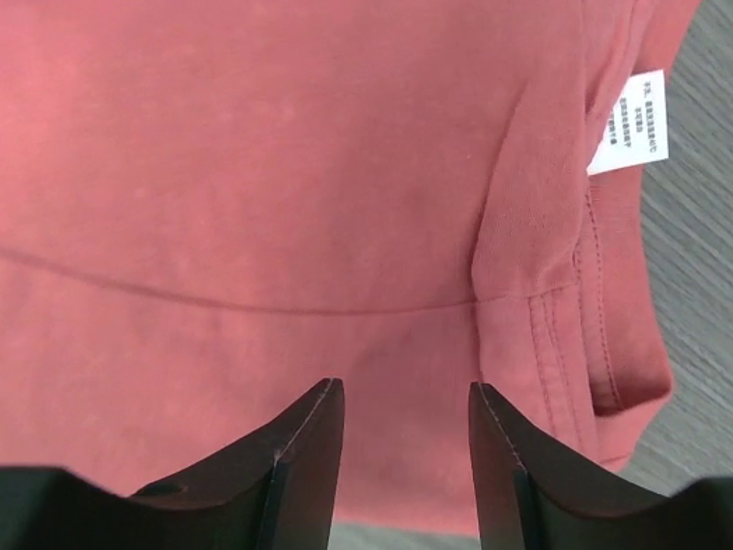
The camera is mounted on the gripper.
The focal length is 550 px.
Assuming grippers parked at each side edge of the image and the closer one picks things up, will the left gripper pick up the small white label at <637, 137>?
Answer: no
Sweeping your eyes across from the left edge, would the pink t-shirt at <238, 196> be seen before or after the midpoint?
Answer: before
